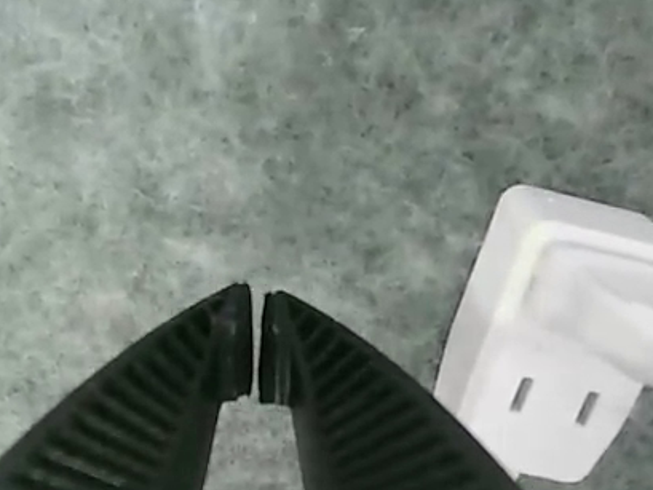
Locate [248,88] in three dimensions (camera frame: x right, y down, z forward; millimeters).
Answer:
(-14, -28, 126)

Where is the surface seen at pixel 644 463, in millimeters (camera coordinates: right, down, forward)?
(66, 45, 159)

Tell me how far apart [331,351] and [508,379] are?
3.4cm

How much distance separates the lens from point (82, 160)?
12.9 centimetres

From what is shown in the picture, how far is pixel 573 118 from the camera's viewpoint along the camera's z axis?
13.0 cm

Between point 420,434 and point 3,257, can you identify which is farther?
point 3,257

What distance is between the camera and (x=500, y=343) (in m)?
0.12

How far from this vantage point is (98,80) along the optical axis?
0.408ft

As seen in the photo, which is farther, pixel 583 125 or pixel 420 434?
pixel 583 125

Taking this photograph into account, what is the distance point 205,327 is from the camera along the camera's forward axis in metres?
0.12

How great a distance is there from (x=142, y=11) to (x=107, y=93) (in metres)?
0.02

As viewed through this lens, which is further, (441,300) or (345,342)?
(441,300)

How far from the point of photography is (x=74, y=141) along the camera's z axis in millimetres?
128

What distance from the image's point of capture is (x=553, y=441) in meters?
0.13

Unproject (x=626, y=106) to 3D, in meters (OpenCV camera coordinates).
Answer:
(0.053, -0.025, 0.130)

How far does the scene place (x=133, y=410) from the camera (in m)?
0.10

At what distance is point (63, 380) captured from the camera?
145mm

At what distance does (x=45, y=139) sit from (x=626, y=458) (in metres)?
0.13

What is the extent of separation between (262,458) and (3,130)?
0.08 metres

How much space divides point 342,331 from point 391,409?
20 mm

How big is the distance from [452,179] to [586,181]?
0.02m
